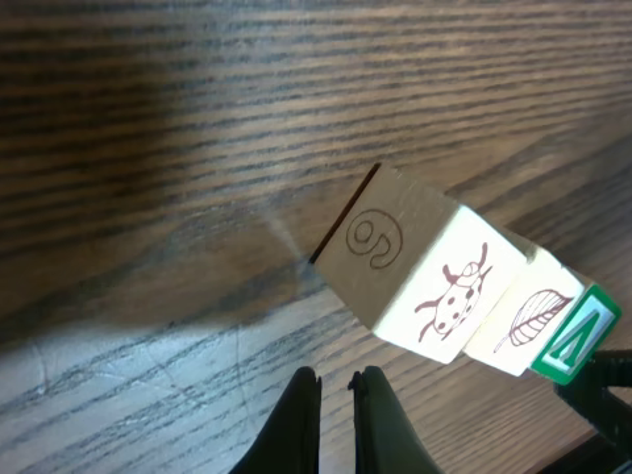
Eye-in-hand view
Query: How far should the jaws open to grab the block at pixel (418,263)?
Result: My estimate is 3.9 centimetres.
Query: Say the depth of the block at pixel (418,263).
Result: 8.2 centimetres.
